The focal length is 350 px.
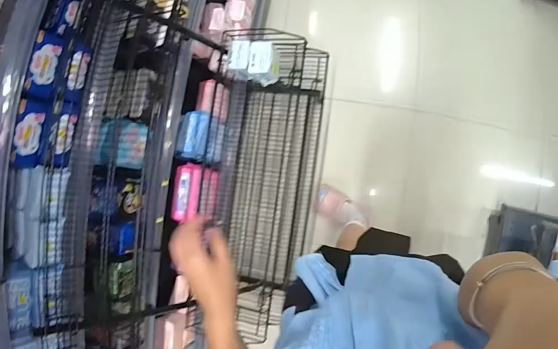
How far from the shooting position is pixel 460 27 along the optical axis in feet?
3.684

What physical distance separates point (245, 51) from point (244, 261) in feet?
2.368

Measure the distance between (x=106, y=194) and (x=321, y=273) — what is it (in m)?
0.650

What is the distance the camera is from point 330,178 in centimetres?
136.6

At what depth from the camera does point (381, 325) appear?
284 millimetres

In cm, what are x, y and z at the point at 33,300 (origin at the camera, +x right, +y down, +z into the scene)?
(-54.6, 26.7, 59.2)

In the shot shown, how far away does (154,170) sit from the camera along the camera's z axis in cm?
100.3

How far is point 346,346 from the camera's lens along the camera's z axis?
281 millimetres

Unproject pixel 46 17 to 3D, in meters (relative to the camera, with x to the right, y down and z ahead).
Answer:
(-0.561, -0.402, 0.650)

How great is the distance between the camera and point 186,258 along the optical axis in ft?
1.416

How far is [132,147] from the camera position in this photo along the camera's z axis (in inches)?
36.72

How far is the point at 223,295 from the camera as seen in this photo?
1.378 feet

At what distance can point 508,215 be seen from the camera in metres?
1.053

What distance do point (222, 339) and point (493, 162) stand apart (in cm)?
124.8

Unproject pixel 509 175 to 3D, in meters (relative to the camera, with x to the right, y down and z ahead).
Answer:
(0.942, -0.016, 1.195)
